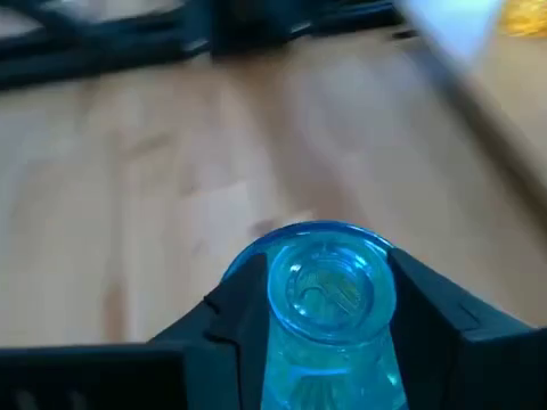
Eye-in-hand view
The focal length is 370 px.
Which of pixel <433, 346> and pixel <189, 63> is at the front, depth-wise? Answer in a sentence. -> The closer one is pixel <433, 346>.
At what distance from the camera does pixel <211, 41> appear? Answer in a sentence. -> Pixel <211, 41> sits about 38.1 centimetres away.
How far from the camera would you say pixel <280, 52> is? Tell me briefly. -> Estimated at 39.8 centimetres.
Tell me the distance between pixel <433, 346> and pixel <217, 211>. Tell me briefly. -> Approximately 22.5 centimetres.
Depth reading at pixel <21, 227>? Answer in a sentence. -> I'd estimate 28.4 centimetres.
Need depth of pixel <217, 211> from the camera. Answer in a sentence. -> It's roughly 28.1 centimetres from the lens.
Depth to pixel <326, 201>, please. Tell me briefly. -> Roughly 28.0 centimetres from the viewpoint.
